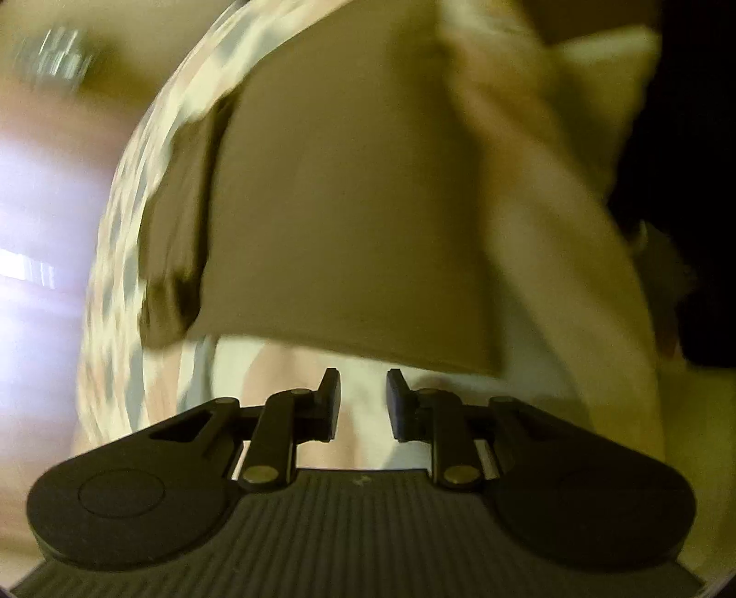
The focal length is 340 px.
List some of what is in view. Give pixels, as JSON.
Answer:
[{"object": "bright window glow", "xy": [32, 230]}, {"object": "brown folded garment", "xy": [350, 221]}, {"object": "patchwork bedspread", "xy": [129, 249]}]

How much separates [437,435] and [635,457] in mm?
48

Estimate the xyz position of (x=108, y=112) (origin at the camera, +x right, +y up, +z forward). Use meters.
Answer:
(-1.747, 1.247, 1.540)

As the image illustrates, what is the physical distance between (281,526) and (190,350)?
0.753ft

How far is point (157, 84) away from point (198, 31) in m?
0.47

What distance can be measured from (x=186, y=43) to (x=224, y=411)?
222.6 cm

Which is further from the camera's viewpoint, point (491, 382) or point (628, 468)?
point (491, 382)

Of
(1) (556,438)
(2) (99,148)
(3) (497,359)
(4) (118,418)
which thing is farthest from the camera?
(2) (99,148)

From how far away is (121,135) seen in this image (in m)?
1.66

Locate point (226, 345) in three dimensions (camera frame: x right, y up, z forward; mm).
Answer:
(-91, -32, 207)

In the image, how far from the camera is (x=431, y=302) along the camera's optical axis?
11.8cm

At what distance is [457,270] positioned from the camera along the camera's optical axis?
0.12 meters

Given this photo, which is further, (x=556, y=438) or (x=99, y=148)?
(x=99, y=148)

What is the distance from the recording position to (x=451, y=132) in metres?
0.12

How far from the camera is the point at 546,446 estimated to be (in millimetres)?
62

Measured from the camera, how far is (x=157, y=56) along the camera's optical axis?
1.37 meters

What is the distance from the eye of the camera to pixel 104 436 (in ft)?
1.51

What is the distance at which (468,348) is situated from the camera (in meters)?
0.11
